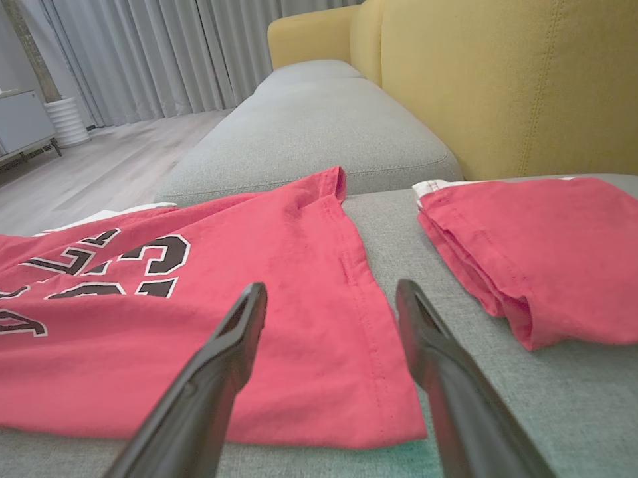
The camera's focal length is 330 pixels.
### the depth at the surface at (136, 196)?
Approximately 1.56 m

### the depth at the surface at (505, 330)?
Approximately 0.17 m

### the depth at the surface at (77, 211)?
Approximately 1.51 m

